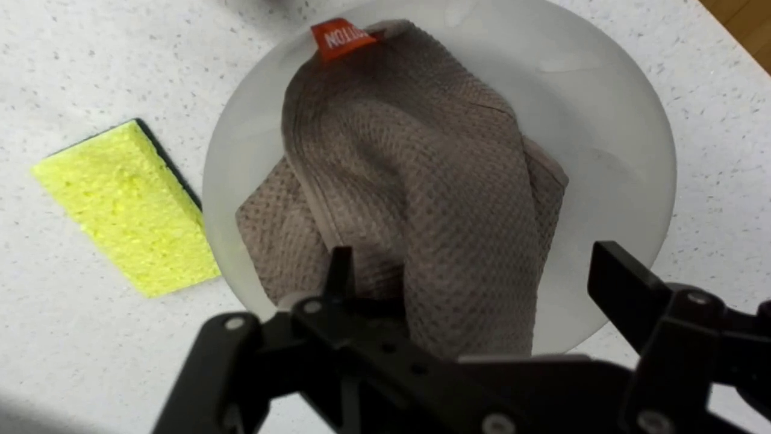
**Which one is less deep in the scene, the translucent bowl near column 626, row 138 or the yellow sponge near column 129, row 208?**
The translucent bowl.

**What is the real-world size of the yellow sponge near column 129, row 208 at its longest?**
I'd guess 109 millimetres.

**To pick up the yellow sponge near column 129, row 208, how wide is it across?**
roughly 72 millimetres

